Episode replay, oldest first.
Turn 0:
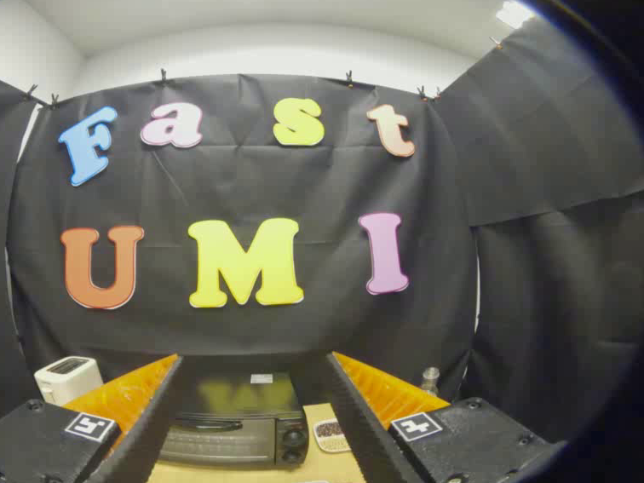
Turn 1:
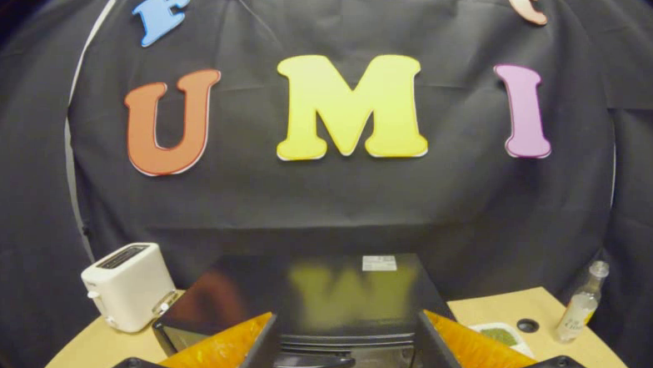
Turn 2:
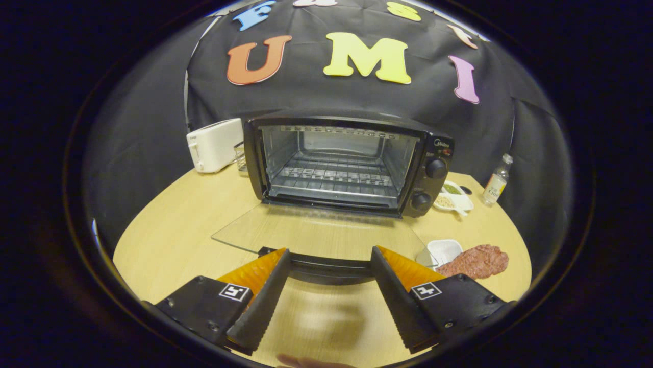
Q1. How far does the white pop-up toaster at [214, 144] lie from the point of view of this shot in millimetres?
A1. 409 mm.

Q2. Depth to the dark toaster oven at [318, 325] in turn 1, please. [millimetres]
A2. 229 mm.

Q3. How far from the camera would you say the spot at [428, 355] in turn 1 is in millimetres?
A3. 97 mm.

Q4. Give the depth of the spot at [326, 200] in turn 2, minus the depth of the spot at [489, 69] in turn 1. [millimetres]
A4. -239 mm.

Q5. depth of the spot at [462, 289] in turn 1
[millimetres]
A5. 611 mm.

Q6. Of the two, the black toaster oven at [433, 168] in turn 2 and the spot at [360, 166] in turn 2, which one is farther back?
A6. The spot at [360, 166] in turn 2.

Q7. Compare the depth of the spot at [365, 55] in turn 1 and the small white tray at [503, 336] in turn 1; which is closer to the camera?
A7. The small white tray at [503, 336] in turn 1.

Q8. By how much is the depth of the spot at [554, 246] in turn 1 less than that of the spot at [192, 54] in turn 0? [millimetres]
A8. 400 mm.

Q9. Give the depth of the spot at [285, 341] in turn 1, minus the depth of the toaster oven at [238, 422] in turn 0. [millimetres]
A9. -145 mm.

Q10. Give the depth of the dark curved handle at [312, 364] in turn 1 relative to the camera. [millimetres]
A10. 182 mm.

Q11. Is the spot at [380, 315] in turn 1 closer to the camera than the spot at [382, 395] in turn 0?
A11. No.

